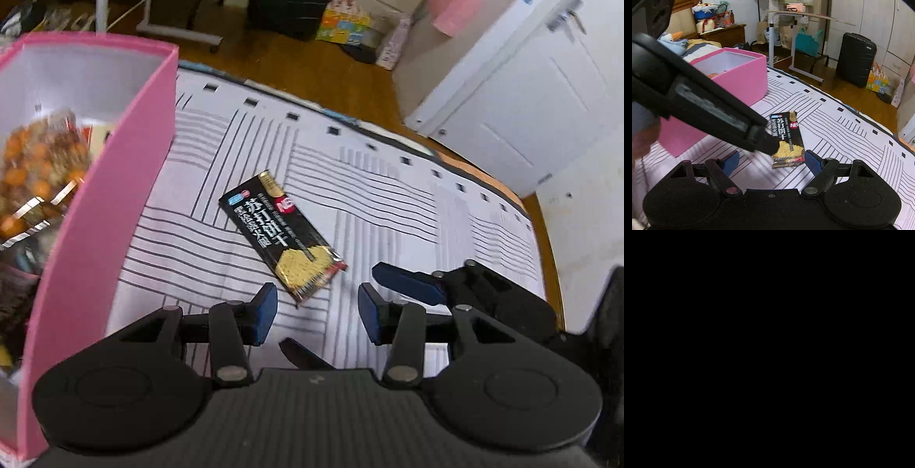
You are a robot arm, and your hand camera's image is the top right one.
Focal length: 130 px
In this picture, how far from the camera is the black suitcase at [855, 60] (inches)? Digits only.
39.5
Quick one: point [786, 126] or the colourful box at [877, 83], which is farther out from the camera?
colourful box at [877, 83]
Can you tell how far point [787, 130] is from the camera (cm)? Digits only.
24.9
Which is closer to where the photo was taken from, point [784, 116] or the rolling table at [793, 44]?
point [784, 116]
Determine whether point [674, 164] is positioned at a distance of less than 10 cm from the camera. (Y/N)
N
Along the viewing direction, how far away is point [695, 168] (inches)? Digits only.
3.2
